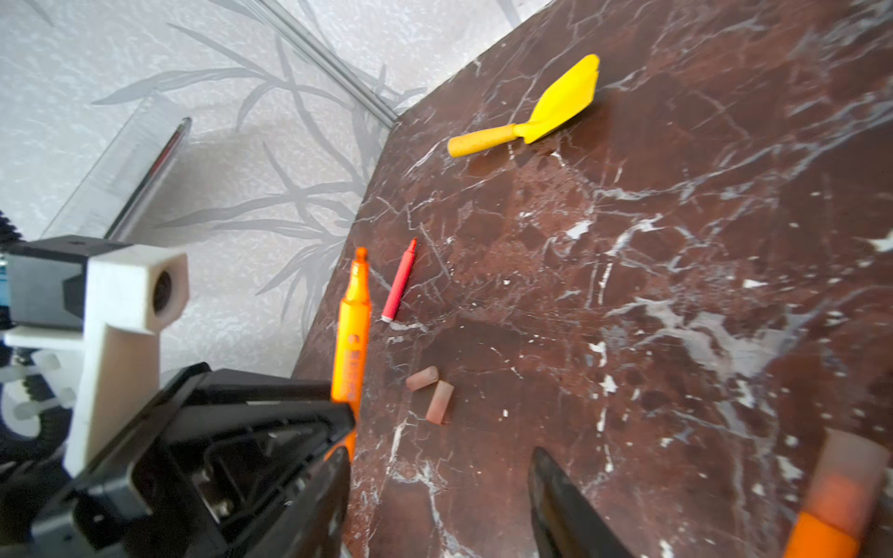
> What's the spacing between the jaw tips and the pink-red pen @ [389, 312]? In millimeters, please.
Measured from the fingertips, the pink-red pen @ [389, 312] is 345 millimeters away.
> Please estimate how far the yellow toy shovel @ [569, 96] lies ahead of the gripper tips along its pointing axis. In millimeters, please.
The remaining forward travel before the fingers are even with the yellow toy shovel @ [569, 96] is 311 millimeters.
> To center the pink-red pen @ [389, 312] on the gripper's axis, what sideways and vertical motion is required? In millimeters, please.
To center the pink-red pen @ [389, 312] on the tool axis, the gripper moves 59 millimeters to the left and 143 millimeters down.
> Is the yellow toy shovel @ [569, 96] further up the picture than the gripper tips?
Yes.
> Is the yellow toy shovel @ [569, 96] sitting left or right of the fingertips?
To grasp the yellow toy shovel @ [569, 96], the jaws have to slide right.
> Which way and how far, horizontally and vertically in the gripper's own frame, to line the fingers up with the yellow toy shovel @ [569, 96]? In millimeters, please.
To center the yellow toy shovel @ [569, 96] on the tool axis, the gripper moves 144 millimeters to the right and 102 millimeters up.
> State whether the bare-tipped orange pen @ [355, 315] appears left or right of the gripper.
Measured against the claw, the bare-tipped orange pen @ [355, 315] lies left.
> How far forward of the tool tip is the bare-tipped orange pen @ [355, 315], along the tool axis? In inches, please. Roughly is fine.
The axial distance from the jaws to the bare-tipped orange pen @ [355, 315] is 3 inches.
